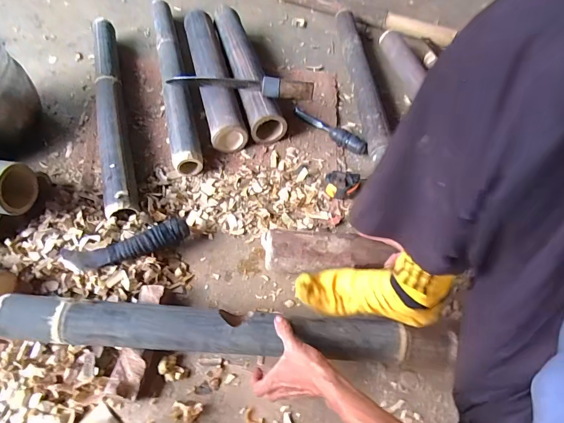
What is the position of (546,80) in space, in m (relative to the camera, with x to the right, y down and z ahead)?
(0.123, -0.061, 0.163)

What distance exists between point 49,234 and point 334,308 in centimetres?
48.9

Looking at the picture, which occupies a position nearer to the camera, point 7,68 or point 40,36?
point 7,68

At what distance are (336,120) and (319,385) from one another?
23.73 inches

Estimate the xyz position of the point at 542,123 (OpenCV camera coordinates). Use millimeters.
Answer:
(130, -44, 174)

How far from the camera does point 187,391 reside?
51.9 centimetres

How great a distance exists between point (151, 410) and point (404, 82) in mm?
879

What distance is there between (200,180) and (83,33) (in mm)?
625

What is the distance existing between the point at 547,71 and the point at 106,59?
0.89 meters

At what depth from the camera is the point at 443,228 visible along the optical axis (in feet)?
0.98

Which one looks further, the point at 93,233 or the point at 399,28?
the point at 399,28

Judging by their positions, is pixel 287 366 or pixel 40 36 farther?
pixel 40 36

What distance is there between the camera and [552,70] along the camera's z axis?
0.16m

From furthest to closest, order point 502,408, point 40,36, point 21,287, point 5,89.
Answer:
point 40,36
point 5,89
point 21,287
point 502,408

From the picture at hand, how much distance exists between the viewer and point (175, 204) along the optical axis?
0.67 meters

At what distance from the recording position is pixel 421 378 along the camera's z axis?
54.5 centimetres

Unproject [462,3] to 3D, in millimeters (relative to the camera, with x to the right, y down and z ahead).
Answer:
(598, -687, 1159)

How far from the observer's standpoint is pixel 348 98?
883 mm

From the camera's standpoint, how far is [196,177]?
2.360ft

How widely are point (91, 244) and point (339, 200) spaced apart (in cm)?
45.7

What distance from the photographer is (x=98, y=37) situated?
88.5 cm

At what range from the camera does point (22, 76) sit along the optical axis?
699mm

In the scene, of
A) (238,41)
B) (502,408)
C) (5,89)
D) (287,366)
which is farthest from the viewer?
(238,41)
